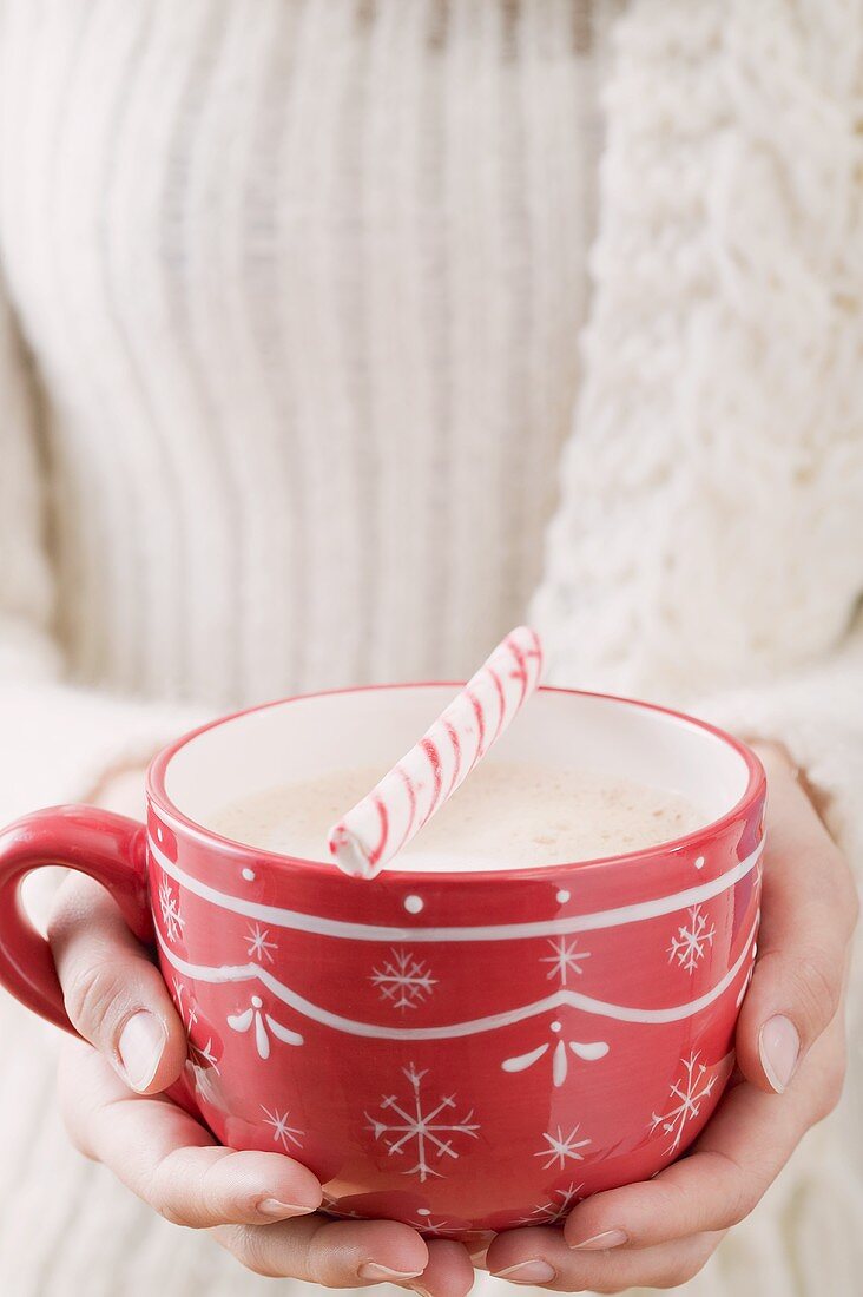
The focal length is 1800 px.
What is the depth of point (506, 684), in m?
0.375
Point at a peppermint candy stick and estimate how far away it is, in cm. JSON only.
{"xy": [437, 759], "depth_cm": 34.2}
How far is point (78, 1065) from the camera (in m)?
0.431
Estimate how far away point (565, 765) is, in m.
0.418
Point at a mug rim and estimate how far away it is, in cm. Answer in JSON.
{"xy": [448, 877], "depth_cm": 31.3}
